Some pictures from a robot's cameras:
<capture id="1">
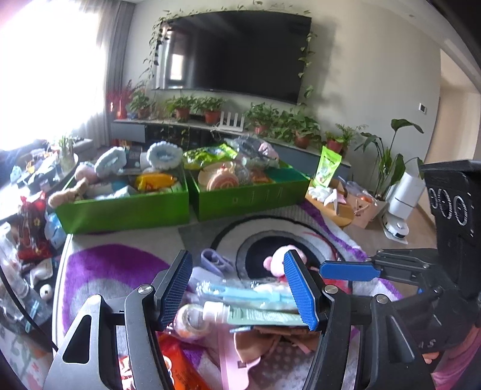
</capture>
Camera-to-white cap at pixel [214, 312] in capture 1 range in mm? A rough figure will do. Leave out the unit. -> 167
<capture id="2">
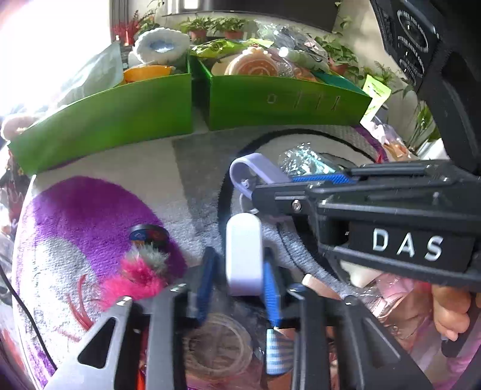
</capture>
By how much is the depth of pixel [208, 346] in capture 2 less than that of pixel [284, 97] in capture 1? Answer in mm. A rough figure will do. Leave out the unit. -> 1310
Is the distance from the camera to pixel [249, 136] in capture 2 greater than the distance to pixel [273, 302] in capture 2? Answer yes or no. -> yes
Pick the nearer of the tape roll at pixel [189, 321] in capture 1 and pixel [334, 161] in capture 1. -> tape roll at pixel [189, 321] in capture 1
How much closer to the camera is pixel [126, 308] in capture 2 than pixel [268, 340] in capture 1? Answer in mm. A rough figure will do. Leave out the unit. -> 108
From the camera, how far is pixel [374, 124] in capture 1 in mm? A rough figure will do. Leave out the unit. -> 1251
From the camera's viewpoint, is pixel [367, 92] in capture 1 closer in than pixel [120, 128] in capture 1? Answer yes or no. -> yes
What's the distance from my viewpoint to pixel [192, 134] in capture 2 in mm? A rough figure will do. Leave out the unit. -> 191
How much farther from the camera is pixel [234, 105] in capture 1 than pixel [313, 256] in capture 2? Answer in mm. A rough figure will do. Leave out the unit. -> 1460
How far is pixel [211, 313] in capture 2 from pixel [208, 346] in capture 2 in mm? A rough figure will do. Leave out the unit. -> 23
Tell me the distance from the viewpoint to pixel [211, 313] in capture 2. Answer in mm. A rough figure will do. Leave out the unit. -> 99
